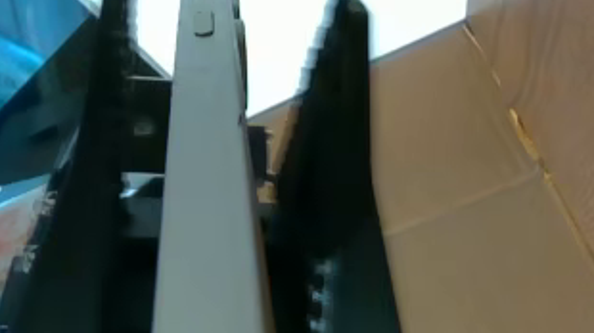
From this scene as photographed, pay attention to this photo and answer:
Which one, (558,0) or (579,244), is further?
(579,244)

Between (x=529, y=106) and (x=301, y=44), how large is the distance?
26.3 centimetres

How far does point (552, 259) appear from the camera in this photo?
2.492 feet

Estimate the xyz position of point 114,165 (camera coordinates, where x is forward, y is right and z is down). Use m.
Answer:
(0.117, -0.035, 0.000)

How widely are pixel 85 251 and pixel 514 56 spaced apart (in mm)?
668

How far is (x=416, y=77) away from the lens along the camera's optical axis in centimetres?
84.7

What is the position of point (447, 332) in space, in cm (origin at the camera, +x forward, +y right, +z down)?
(76.7, 17.5, 19.8)

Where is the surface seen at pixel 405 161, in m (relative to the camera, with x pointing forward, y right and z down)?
(0.825, 0.134, -0.005)

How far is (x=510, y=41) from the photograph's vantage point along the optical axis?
69.7 centimetres

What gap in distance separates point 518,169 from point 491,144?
0.043m

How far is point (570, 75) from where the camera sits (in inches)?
22.67

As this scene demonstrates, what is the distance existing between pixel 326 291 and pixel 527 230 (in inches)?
27.38

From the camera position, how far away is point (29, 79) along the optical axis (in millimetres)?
665

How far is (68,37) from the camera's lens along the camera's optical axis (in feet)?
2.044

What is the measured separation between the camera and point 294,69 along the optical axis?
2.622ft

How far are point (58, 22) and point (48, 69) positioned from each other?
0.276ft

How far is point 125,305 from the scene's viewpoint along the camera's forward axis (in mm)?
131

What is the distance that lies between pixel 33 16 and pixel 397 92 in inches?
18.57

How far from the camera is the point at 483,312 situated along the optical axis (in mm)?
763
